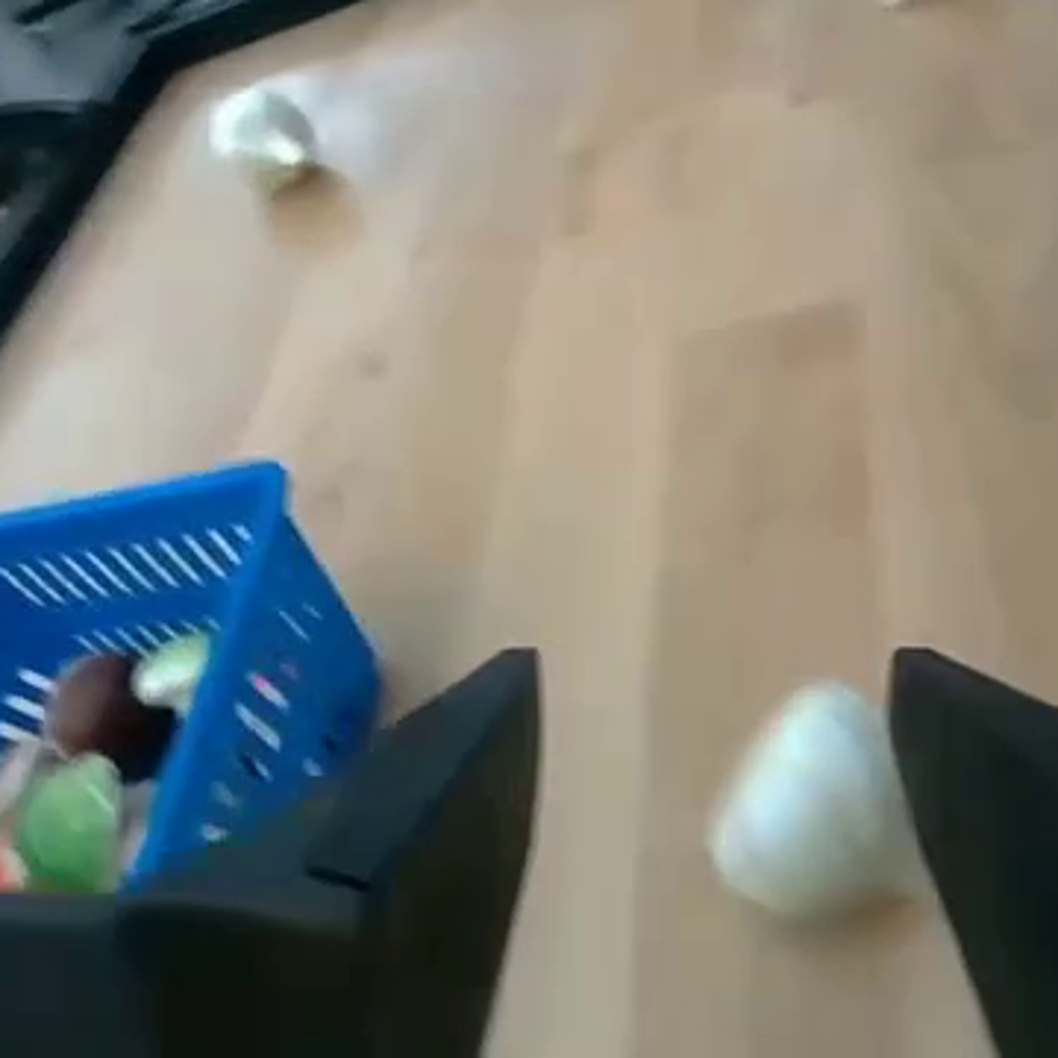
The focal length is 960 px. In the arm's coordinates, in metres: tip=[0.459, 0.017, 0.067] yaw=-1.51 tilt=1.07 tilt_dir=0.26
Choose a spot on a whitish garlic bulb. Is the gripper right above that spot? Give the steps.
Whitish garlic bulb: pixel (812, 827)
Going straight down, the gripper lands at: (807, 844)
Offset right in the picture ≈ 0.002 m
Offset up in the picture ≈ 0.001 m
Picture right, in the arm's axes = (cos(yaw), sin(yaw)) = (cos(-1.51), sin(-1.51)) = (0.061, -0.998)
Picture up, in the arm's axes = (-sin(yaw), cos(yaw)) = (0.998, 0.061)
Move = offset right * picture right + offset up * picture up = 0.002 * (0.061, -0.998) + 0.001 * (0.998, 0.061) = (0.001, -0.002) m
Target = tip + move = (0.459, 0.017) + (0.001, -0.002) = (0.460, 0.015) m
Length of the move = sqrt(0.001^2 + (-0.002)^2) = 0.002 m
Lined up (within 0.02 m)? 0.002 < 0.02, so yes
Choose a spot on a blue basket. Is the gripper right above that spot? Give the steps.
Blue basket: pixel (113, 571)
Going straight down, the gripper lands at: (807, 844)
Offset right in the picture ≈ -0.146 m
Offset up in the picture ≈ 0.075 m
Picture right, in the arm's axes = (cos(yaw), sin(yaw)) = (cos(-1.51), sin(-1.51)) = (0.061, -0.998)
Picture up, in the arm's axes = (-sin(yaw), cos(yaw)) = (0.998, 0.061)
Move = offset right * picture right + offset up * picture up = -0.146 * (0.061, -0.998) + 0.075 * (0.998, 0.061) = (0.066, 0.150) m
Target = tip + move = (0.459, 0.017) + (0.066, 0.150) = (0.525, 0.167) m
Length of the move = sqrt(0.066^2 + 0.150^2) = 0.164 m
Lined up (within 0.02 m)? 0.164 >= 0.02, so no
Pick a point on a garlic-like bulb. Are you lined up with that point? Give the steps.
Garlic-like bulb: pixel (263, 136)
Going straight down, the gripper lands at: (807, 844)
Offset right in the picture ≈ -0.172 m
Offset up in the picture ≈ 0.290 m
Picture right, in the arm's axes = (cos(yaw), sin(yaw)) = (cos(-1.51), sin(-1.51)) = (0.061, -0.998)
Picture up, in the arm's axes = (-sin(yaw), cos(yaw)) = (0.998, 0.061)
Move = offset right * picture right + offset up * picture up = -0.172 * (0.061, -0.998) + 0.290 * (0.998, 0.061) = (0.279, 0.189) m
Target = tip + move = (0.459, 0.017) + (0.279, 0.189) = (0.738, 0.206) m
Length of the move = sqrt(0.279^2 + 0.189^2) = 0.337 m
Lined up (within 0.02 m)? 0.337 >= 0.02, so no
